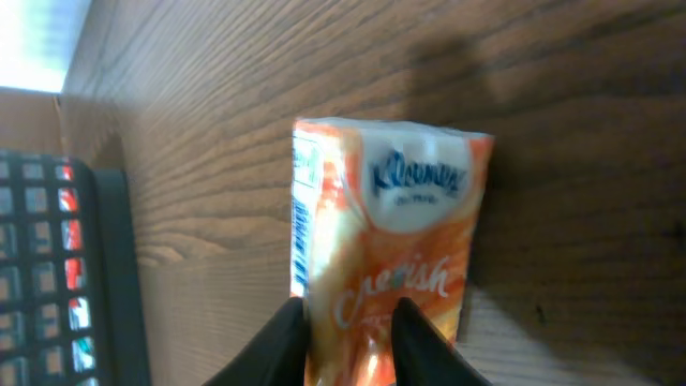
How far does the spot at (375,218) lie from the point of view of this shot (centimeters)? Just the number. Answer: 7.7
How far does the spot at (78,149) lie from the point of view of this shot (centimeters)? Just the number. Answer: 55.8
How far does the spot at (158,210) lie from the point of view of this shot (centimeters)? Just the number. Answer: 31.2
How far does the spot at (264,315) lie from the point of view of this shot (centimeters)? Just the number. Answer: 19.9
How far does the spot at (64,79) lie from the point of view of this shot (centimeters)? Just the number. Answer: 61.3
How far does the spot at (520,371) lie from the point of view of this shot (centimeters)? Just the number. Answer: 10.3
